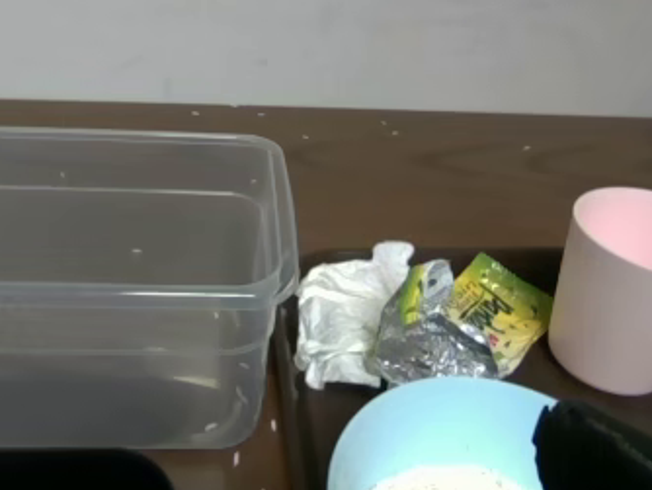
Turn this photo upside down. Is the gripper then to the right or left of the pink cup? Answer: right
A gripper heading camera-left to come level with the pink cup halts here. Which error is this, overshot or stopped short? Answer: overshot
